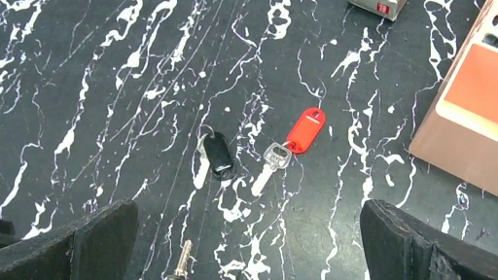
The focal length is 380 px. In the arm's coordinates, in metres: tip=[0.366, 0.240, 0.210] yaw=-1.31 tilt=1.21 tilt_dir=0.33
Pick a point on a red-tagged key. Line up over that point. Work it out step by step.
Red-tagged key: pixel (310, 122)
Spot straight below the gripper: (293, 253)
Offset right in the picture ≈ 0.021 m
Offset up in the picture ≈ 0.118 m
Picture right, in the arm's axes = (cos(yaw), sin(yaw)) = (cos(-1.31), sin(-1.31)) = (0.258, -0.966)
Picture up, in the arm's axes = (-sin(yaw), cos(yaw)) = (0.966, 0.258)
Move = offset right · picture right + offset up · picture up = 0.021 · (0.258, -0.966) + 0.118 · (0.966, 0.258) = (0.119, 0.010) m
Goal = tip + move = (0.366, 0.240) + (0.119, 0.010) = (0.485, 0.250) m
Distance to move = √(0.119² + 0.010²) = 0.119 m
Lined up already (within 0.02 m)? 0.119 ≥ 0.02, so no
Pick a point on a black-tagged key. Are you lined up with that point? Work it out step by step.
Black-tagged key: pixel (215, 145)
Spot straight below the gripper: (293, 253)
Offset right in the picture ≈ -0.069 m
Offset up in the picture ≈ 0.099 m
Picture right, in the arm's axes = (cos(yaw), sin(yaw)) = (cos(-1.31), sin(-1.31)) = (0.258, -0.966)
Picture up, in the arm's axes = (-sin(yaw), cos(yaw)) = (0.966, 0.258)
Move = offset right · picture right + offset up · picture up = -0.069 · (0.258, -0.966) + 0.099 · (0.966, 0.258) = (0.078, 0.092) m
Goal = tip + move = (0.366, 0.240) + (0.078, 0.092) = (0.444, 0.332) m
Distance to move = √(0.078² + 0.092²) = 0.121 m
Lined up (within 0.02 m)? 0.121 ≥ 0.02, so no
